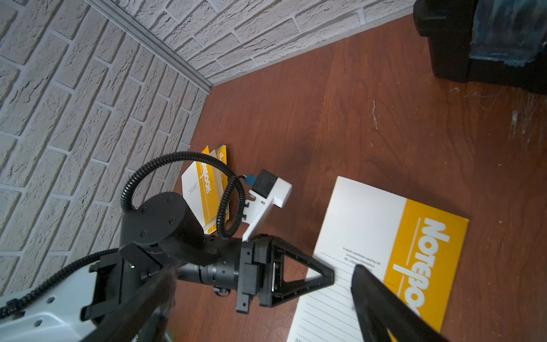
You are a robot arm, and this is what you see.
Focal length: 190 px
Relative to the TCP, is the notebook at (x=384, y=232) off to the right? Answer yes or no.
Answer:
Yes.
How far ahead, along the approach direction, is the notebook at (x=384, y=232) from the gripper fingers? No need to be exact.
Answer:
Around 0.10 m forward.
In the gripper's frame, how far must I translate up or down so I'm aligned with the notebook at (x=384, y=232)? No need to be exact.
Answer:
It's 0.06 m down in the gripper's frame.
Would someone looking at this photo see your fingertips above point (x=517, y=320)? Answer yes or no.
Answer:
Yes.
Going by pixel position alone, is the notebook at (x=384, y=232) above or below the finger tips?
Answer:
In the photo, the notebook at (x=384, y=232) is above the finger tips.
